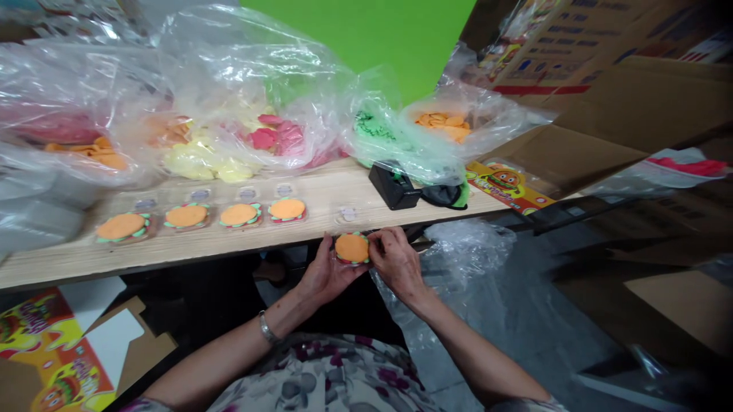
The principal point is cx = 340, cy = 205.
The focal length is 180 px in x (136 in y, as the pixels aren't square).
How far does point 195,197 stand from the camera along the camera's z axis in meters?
0.394

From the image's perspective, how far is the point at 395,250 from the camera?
0.249m

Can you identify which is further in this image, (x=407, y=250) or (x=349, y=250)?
(x=349, y=250)

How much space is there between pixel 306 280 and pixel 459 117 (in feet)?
2.723

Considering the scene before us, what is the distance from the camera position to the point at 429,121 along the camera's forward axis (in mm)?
645

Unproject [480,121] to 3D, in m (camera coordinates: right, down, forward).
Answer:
(0.472, -0.373, 0.600)

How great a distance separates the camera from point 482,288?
962 millimetres

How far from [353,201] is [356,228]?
0.287 feet

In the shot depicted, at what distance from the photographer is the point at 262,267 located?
31.53 inches

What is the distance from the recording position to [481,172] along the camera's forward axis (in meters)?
0.442

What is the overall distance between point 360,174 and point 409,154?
15.6 cm

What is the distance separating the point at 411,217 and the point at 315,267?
0.240 meters

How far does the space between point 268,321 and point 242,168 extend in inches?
15.81

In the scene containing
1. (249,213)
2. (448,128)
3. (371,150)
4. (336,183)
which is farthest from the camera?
(448,128)

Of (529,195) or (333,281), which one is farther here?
(529,195)

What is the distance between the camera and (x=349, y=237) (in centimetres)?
29.9

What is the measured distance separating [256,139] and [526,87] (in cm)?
91.4

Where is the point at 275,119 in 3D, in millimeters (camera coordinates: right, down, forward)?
(-179, -314, 494)

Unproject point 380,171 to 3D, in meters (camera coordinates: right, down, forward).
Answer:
(0.091, -0.101, 0.412)

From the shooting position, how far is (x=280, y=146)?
49.8cm

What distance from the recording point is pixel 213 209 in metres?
0.369

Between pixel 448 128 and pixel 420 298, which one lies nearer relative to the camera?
pixel 420 298

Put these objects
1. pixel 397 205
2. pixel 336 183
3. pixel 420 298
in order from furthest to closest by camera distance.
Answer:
pixel 336 183 > pixel 397 205 > pixel 420 298
